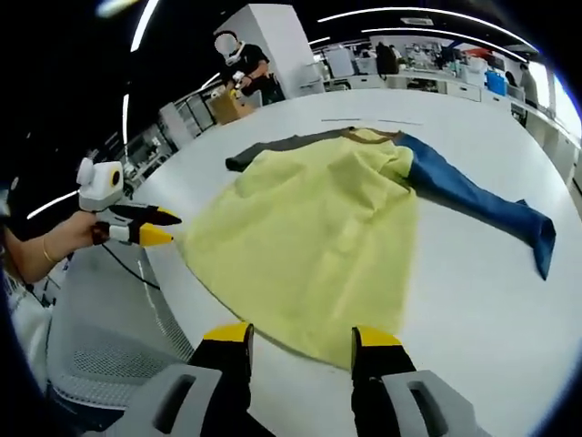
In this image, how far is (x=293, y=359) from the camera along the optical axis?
130mm

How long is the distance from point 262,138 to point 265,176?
31.5 centimetres

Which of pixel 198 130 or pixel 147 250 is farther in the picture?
pixel 198 130

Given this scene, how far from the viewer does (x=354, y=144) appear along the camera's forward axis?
1.088 ft

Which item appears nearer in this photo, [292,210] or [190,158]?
[292,210]

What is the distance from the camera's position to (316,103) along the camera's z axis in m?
0.724

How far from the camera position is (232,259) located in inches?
8.73

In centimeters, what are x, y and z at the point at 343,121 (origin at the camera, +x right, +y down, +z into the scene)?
(12.0, -31.3, 45.0)

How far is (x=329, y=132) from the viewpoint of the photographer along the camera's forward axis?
1.356ft

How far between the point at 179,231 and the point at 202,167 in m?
0.347

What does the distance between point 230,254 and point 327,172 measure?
17.7cm

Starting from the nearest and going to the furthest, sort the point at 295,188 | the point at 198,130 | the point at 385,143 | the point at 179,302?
the point at 179,302, the point at 295,188, the point at 385,143, the point at 198,130

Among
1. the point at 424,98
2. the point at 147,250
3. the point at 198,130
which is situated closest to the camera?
the point at 147,250

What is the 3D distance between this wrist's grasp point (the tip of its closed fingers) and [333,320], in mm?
23

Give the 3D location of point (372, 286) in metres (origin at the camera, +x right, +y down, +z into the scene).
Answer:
(0.063, 0.043, 0.153)

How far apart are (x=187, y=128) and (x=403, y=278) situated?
6173 mm

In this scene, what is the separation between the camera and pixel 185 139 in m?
4.372

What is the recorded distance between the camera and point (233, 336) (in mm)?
85

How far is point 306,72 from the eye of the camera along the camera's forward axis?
77.14 inches

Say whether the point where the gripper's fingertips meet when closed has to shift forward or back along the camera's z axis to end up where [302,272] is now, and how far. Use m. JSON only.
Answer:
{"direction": "forward", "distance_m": 0.054}

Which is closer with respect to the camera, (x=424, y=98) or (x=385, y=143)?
(x=385, y=143)

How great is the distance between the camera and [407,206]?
195mm

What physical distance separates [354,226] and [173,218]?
281mm

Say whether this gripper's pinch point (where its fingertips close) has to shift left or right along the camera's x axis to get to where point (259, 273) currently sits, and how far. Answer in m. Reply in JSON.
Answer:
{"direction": "left", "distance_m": 0.052}

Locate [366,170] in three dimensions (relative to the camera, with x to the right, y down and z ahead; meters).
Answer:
(0.085, -0.083, 0.225)

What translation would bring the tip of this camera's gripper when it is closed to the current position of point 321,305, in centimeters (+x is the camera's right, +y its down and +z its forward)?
(0.7, 0.2, 2.5)

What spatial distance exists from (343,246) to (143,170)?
5.776 meters
